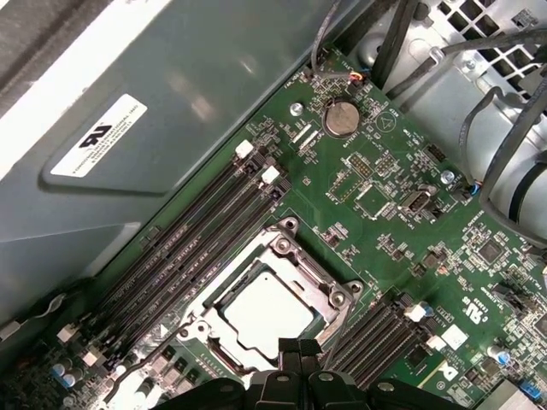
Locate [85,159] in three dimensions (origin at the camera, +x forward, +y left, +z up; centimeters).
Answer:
(9.9, 5.5, 1.5)

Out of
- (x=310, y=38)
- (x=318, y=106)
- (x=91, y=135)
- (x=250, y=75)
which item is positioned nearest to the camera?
(x=91, y=135)

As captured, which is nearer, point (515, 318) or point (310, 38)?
point (310, 38)

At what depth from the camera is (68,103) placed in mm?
58

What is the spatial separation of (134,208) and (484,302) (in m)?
0.213

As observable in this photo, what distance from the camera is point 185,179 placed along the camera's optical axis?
0.666 ft

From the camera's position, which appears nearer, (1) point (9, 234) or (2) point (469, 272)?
(1) point (9, 234)

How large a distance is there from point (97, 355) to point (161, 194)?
3.93 inches

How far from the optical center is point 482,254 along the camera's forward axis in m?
0.206

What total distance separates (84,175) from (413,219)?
0.582ft

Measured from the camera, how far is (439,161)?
201mm

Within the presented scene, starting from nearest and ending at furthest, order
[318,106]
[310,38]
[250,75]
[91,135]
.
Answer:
[91,135] < [250,75] < [310,38] < [318,106]

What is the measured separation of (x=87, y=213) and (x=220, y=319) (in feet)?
0.337

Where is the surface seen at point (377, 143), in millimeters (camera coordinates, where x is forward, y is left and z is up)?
(205, -63, 40)

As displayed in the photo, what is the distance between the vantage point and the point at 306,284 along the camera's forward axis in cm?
20.0

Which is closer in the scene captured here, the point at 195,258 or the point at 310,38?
the point at 310,38

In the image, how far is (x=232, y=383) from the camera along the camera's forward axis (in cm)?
10.0

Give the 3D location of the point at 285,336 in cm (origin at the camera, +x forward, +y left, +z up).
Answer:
(20.1, -0.7, -7.5)

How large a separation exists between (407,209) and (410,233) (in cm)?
1.6

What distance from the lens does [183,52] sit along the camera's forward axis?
0.096 m

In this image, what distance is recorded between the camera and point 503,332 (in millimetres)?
208

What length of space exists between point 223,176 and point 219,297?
0.073 metres

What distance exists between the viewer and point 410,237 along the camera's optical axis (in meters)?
0.207
